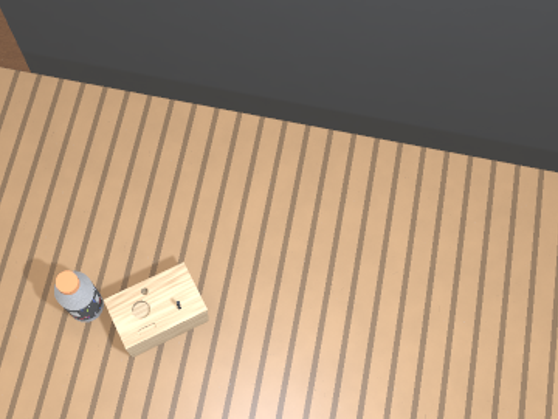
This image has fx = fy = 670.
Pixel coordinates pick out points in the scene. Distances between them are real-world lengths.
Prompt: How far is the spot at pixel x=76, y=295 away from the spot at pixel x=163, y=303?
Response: 12 cm.

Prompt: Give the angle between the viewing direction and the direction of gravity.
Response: 22 degrees.

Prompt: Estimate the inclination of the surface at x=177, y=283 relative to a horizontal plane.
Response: 0 degrees.

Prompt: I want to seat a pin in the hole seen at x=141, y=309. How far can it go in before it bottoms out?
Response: 1 cm.

